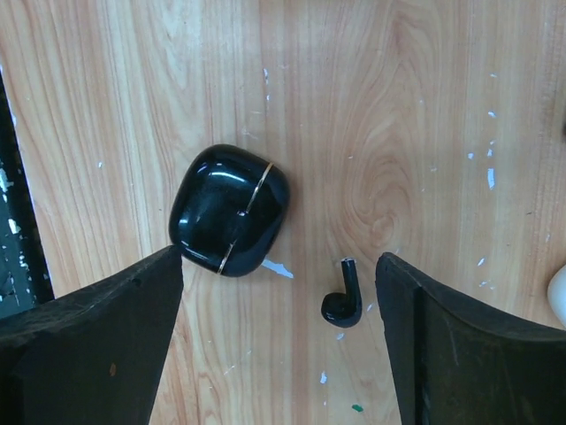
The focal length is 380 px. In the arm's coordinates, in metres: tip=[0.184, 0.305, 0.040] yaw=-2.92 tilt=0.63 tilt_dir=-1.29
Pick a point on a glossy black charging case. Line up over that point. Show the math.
Glossy black charging case: pixel (233, 195)
Where the gripper would land: (283, 236)
Error right in the picture ≈ -0.017 m
Error up in the picture ≈ 0.023 m
Picture right, in the arm's axes = (cos(yaw), sin(yaw)) = (cos(-2.92), sin(-2.92)) = (-0.976, -0.220)
Picture up, in the arm's axes = (-sin(yaw), cos(yaw)) = (0.220, -0.976)
Move = error right × picture right + error up × picture up = -0.017 × (-0.976, -0.220) + 0.023 × (0.220, -0.976) = (0.022, -0.019) m
Goal = tip + move = (0.184, 0.305) + (0.022, -0.019) = (0.206, 0.286) m
Distance to move = √(0.022² + (-0.019)²) = 0.029 m
Lined up to begin with (within 0.02 m)? 0.029 ≥ 0.02, so no
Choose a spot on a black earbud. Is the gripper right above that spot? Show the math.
Black earbud: pixel (342, 305)
Where the gripper would land: (283, 236)
Error right in the picture ≈ 0.027 m
Error up in the picture ≈ -0.029 m
Picture right, in the arm's axes = (cos(yaw), sin(yaw)) = (cos(-2.92), sin(-2.92)) = (-0.976, -0.220)
Picture up, in the arm's axes = (-sin(yaw), cos(yaw)) = (0.220, -0.976)
Move = error right × picture right + error up × picture up = 0.027 × (-0.976, -0.220) + (-0.029) × (0.220, -0.976) = (-0.033, 0.022) m
Goal = tip + move = (0.184, 0.305) + (-0.033, 0.022) = (0.151, 0.327) m
Distance to move = √((-0.033)² + 0.022²) = 0.040 m
Lined up (within 0.02 m)? 0.040 ≥ 0.02, so no
